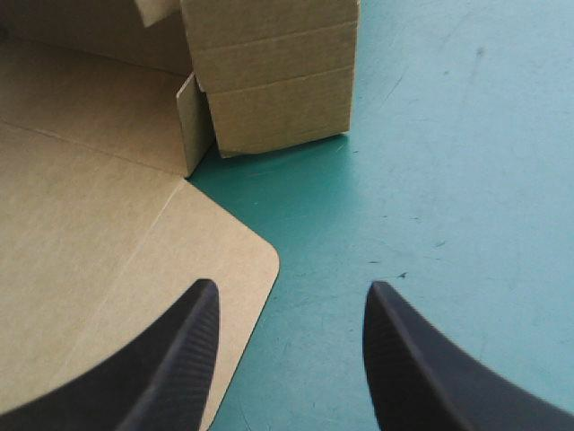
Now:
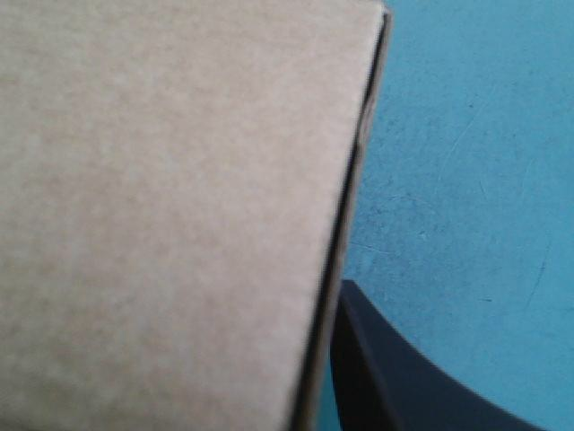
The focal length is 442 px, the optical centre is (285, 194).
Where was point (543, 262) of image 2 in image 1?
[400, 76]
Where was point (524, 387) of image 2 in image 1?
[376, 137]
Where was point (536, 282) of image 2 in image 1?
[393, 86]
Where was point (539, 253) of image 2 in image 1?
[397, 72]
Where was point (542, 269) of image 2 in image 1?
[398, 80]
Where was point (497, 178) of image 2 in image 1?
[375, 37]
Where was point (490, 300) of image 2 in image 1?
[360, 95]
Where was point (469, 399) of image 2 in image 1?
on the gripper
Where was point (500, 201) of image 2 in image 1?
[375, 48]
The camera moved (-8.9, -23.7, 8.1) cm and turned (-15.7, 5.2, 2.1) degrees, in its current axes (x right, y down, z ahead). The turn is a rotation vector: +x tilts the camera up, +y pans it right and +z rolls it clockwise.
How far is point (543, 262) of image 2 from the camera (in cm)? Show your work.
Same point in image 1: (400, 76)
Lens distortion: small
Corrected for the turn = (400, 76) rotated by (15.7, -5.2, -2.1) degrees = (362, -68)
Parallax in y = -68 - 262 = -330 px
Pixels from centre = -68 - 194 = -262 px
Depth = (focal length * move down - pixels from centre * move ahead) / parallax = (442 * (-23.7) - (-262) * 8.1) / (-330) = (-10475.4 - (-2122.2)) / (-330) = -8353.2 / (-330) = 25.3 cm
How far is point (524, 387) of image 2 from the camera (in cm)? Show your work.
Same point in image 1: (376, 137)
Lens distortion: small
Corrected for the turn = (376, 137) rotated by (15.7, -5.2, -2.1) degrees = (335, 5)
Parallax in y = 5 - 387 = -382 px
Pixels from centre = 5 - 194 = -189 px
Depth = (focal length * move down - pixels from centre * move ahead) / parallax = (442 * (-23.7) - (-189) * 8.1) / (-382) = (-10475.4 - (-1530.9)) / (-382) = -8944.5 / (-382) = 23.4 cm
